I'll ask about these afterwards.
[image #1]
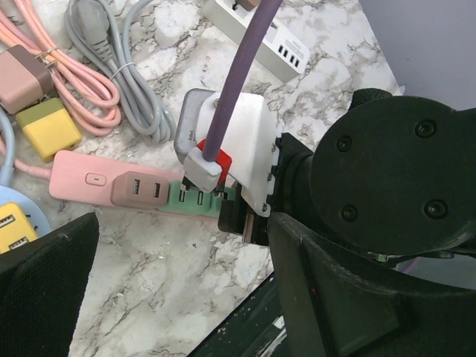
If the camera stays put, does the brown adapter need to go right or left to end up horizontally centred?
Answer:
right
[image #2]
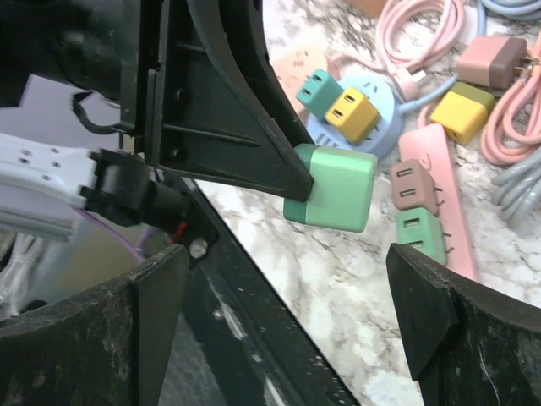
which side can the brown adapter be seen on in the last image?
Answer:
right
